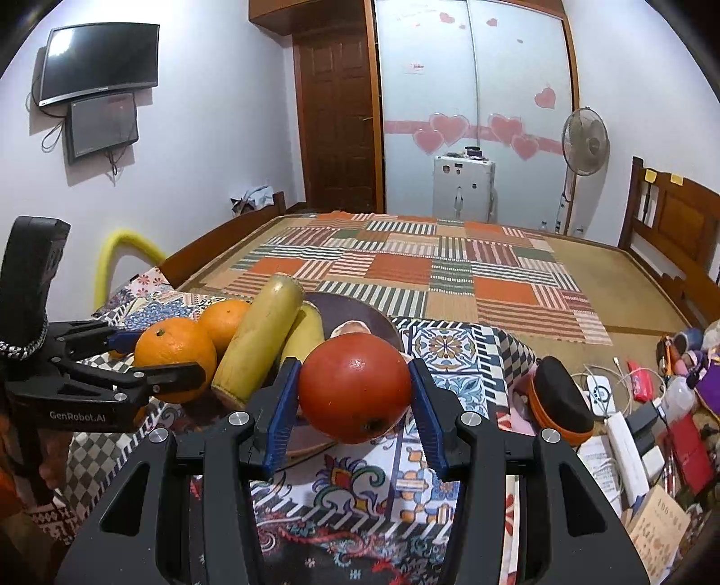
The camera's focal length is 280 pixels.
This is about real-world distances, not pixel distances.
Please give distance of point (x=186, y=334) from point (x=448, y=181).
=> 1.68 meters
Estimate, in the real 3D scene, the distance from point (x=531, y=198) to point (x=305, y=431).
=> 2.17 meters
am i right that point (x=310, y=142) is further from camera than point (x=531, y=198)
True or false?
=> true
So how far away from us is point (x=307, y=189) in this picture?
=> 2.77 meters
How far would I have to move to get from point (x=328, y=141) to point (x=307, y=189) in a straight line?
=> 0.57 meters
Need depth of point (x=186, y=334) from the camera.
=> 0.17 meters
Point (x=305, y=431) is how far from the camera?
=> 0.17 meters
